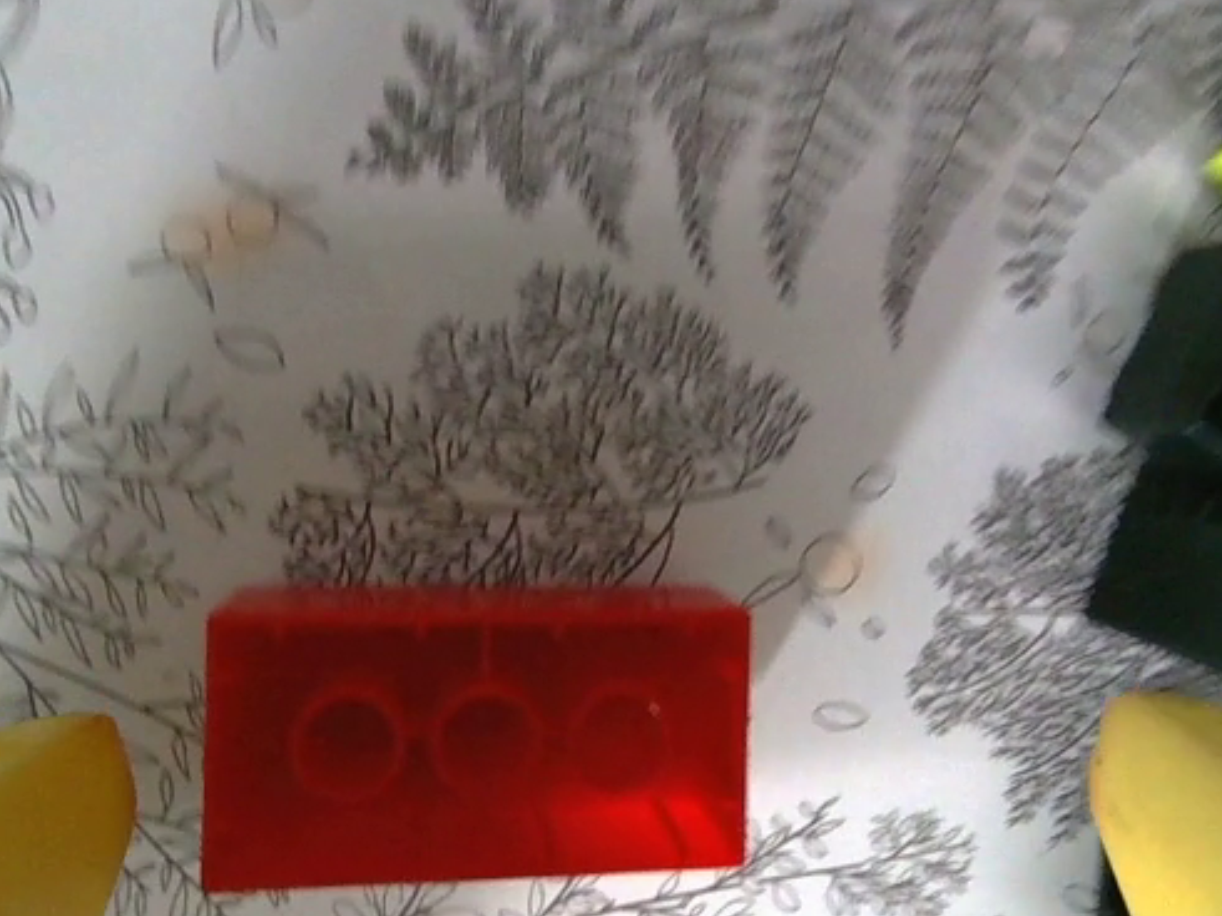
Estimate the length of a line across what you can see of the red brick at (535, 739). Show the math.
True size: about 6.2 cm
Opposite edges: (207, 739), (745, 739)
Size in pixels = 745 - 207 = 538 px
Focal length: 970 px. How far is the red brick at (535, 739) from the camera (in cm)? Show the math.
Distance = focal length * true size / size in pixels = 970 * 6.2 / 538 = 11.2 cm
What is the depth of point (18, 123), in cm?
12.6
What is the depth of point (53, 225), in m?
0.127
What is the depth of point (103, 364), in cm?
12.7
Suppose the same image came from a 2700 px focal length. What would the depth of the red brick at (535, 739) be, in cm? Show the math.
Distance = focal length * true size / size in pixels = 2700 * 6.2 / 538 = 31.1 cm
